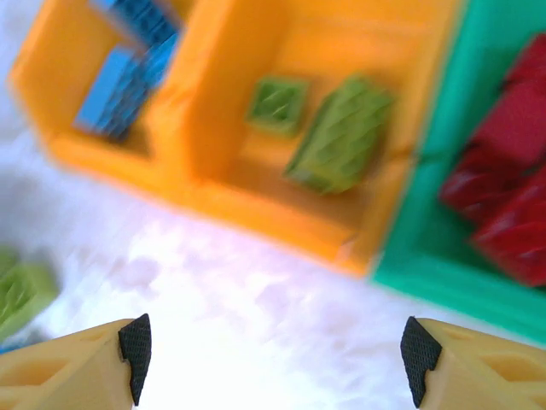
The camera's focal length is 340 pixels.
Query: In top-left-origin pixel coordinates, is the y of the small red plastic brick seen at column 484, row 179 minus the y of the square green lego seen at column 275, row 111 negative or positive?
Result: positive
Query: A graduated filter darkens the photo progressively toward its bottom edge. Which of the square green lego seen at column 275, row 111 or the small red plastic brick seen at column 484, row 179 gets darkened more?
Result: the small red plastic brick
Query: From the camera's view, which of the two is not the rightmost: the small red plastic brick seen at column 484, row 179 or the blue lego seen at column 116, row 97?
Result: the blue lego
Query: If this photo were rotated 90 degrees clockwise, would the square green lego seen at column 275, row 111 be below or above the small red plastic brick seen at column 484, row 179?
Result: above
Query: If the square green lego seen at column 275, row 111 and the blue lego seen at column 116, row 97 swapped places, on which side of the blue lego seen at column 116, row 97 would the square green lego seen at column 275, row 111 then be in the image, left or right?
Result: left
